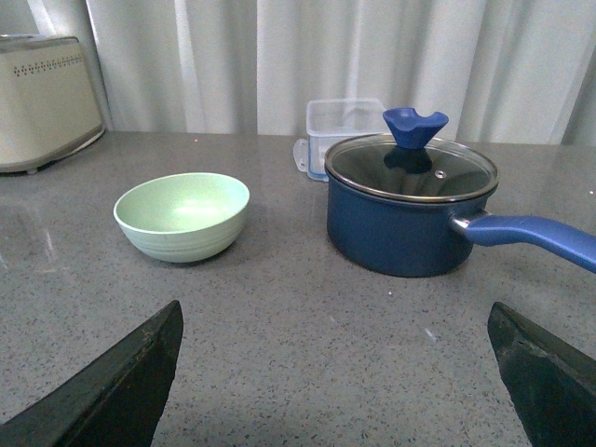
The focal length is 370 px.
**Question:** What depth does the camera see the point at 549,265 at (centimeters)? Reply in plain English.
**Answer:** From the lens, the point at 549,265 is about 37 cm away.

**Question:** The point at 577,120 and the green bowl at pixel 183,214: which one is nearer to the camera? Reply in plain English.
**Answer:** From the camera's viewpoint, the closer of the point at 577,120 and the green bowl at pixel 183,214 is the green bowl at pixel 183,214.

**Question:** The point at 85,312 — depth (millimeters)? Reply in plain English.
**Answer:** The camera is separated from the point at 85,312 by 312 mm.

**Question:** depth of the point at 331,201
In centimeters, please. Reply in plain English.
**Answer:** The depth of the point at 331,201 is 38 cm.

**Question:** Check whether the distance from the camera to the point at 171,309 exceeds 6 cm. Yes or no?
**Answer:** yes

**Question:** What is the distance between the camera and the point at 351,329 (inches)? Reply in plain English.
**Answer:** In camera coordinates, the point at 351,329 has a depth of 12 in.

